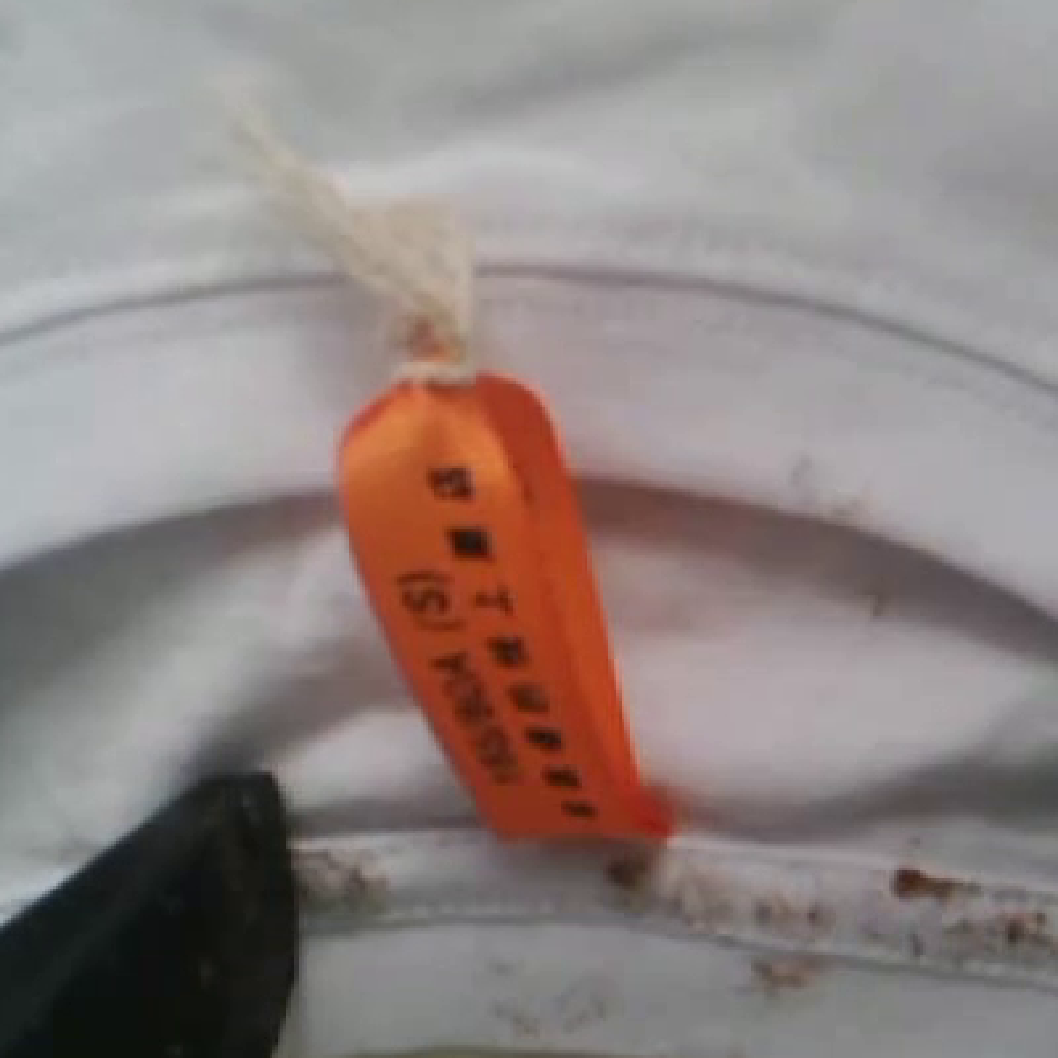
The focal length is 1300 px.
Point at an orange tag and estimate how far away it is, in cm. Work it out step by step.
Position in the image: (466, 540)
Opposite edges: (393, 650), (596, 591)
Apparent size = √((596 − 393)² + (650 − 591)²) = 211 px
True size ≈ 1.7 cm
Depth = focal length × true size ÷ apparent size = 1300 × 1.7 ÷ 211 = 10.5 cm
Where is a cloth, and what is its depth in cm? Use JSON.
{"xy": [1019, 324], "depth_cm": 10.9}
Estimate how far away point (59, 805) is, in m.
0.119
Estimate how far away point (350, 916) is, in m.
0.124
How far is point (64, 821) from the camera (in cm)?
11.9
